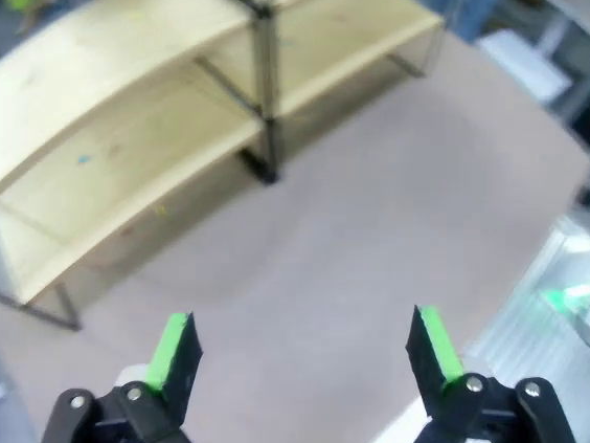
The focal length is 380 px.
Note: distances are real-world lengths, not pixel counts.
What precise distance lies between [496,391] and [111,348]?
574 mm

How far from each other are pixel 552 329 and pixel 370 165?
0.56 meters

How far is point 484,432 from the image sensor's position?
0.274ft

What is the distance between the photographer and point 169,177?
18.35 inches

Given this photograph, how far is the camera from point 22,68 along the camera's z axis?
1.041 feet

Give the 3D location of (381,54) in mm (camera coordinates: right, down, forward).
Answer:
(138, -265, 556)

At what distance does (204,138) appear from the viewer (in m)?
0.49

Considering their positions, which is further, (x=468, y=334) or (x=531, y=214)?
(x=531, y=214)

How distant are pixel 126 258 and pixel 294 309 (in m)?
0.29

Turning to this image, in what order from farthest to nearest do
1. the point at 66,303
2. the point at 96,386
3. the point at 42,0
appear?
the point at 42,0 > the point at 66,303 > the point at 96,386

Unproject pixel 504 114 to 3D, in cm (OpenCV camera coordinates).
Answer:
(45.7, -23.1, 71.8)

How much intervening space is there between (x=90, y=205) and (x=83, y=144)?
110 millimetres

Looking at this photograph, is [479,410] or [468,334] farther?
[468,334]

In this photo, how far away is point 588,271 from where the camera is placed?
63.9 cm

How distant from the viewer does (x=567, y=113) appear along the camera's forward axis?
146.8cm

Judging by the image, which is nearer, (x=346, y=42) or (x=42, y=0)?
(x=346, y=42)

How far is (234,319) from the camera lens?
1.808 ft

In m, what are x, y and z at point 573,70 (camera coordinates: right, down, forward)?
(1.728, -0.929, 1.766)

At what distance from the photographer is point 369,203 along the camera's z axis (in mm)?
631

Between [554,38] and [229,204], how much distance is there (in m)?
1.80

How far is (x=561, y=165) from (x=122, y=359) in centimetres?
91.5

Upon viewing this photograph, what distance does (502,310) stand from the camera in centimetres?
71.0

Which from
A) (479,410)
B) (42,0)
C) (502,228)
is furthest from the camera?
(42,0)
